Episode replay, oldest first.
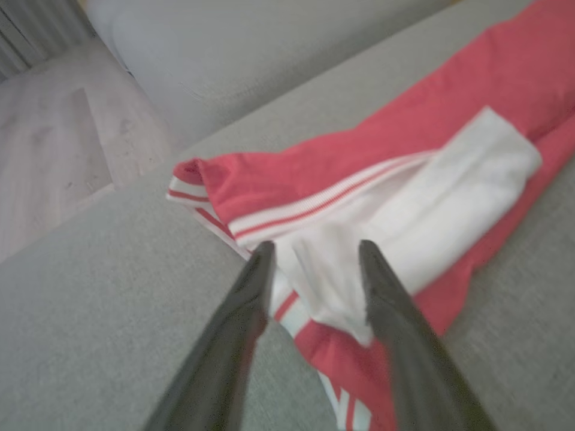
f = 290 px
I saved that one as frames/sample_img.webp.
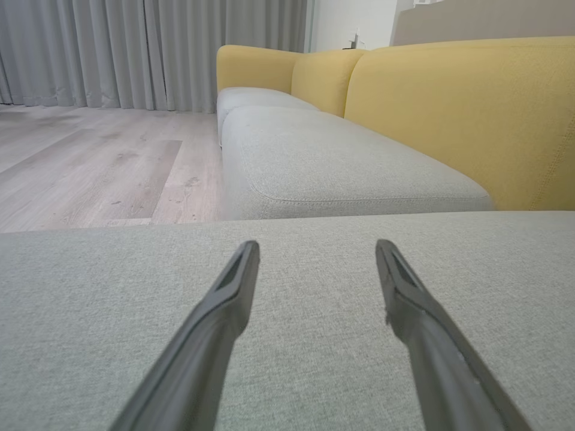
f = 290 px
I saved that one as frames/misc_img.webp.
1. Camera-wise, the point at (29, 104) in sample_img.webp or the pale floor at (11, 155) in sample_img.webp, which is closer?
The pale floor at (11, 155) in sample_img.webp
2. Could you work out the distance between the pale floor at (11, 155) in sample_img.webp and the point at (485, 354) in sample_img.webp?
1.886 meters
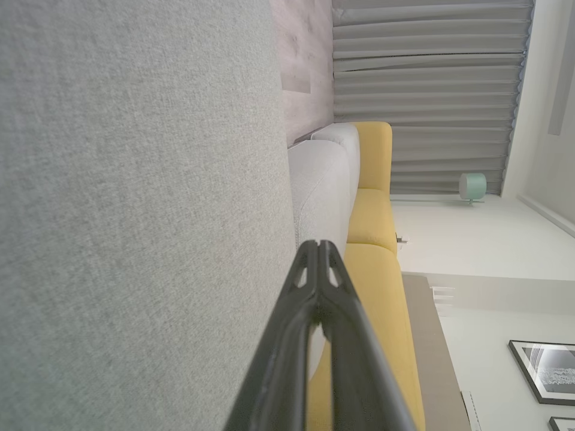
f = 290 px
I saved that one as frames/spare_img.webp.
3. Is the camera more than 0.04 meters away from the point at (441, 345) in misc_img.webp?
Yes
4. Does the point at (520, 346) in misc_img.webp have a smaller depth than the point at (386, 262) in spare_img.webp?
Yes
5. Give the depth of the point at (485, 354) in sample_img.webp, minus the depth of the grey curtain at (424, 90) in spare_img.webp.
-3.016 meters
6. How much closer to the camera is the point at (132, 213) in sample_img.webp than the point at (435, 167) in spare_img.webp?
3.131 meters
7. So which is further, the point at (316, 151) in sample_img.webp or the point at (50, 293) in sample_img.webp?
The point at (50, 293) in sample_img.webp
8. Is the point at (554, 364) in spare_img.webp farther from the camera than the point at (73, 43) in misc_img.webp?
No
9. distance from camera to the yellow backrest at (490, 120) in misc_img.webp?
0.662 meters
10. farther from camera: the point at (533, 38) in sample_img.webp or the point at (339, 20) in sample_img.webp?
The point at (339, 20) in sample_img.webp
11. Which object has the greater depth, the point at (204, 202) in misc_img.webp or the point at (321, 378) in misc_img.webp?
The point at (204, 202) in misc_img.webp
